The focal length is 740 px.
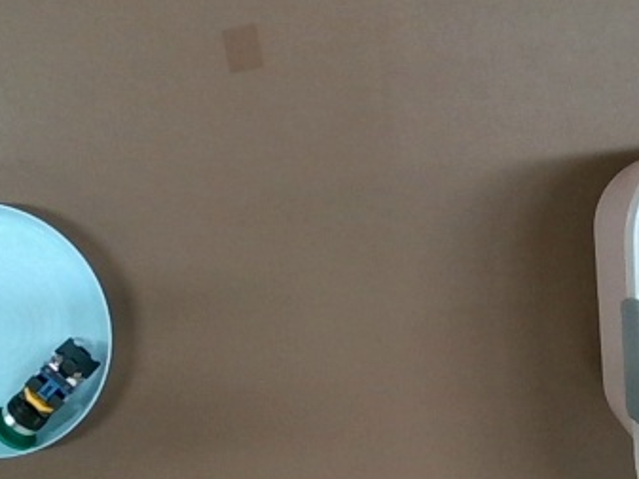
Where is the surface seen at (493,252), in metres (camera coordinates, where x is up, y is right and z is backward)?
(-0.010, 0.122, -0.515)

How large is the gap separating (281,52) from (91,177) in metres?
0.159

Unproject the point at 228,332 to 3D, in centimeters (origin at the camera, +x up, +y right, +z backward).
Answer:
(-6.7, -6.6, -52.7)

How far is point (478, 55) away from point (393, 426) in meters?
0.268

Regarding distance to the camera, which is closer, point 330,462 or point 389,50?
point 389,50

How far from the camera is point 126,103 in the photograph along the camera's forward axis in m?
0.511

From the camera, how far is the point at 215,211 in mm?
518

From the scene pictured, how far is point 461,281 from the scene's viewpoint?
51.8 cm

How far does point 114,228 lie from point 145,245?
2.5 centimetres

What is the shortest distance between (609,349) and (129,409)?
339 millimetres

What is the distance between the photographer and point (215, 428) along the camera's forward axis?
536mm

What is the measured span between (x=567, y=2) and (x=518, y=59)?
48 mm

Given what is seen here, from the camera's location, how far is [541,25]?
497 mm

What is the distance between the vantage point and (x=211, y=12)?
19.76 inches

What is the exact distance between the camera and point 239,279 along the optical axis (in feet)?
1.714

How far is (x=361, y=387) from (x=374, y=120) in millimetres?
190

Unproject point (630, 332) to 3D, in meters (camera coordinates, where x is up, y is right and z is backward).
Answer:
(-0.047, 0.157, -0.370)

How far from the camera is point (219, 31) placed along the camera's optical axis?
503 mm

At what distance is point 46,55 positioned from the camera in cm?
50.9
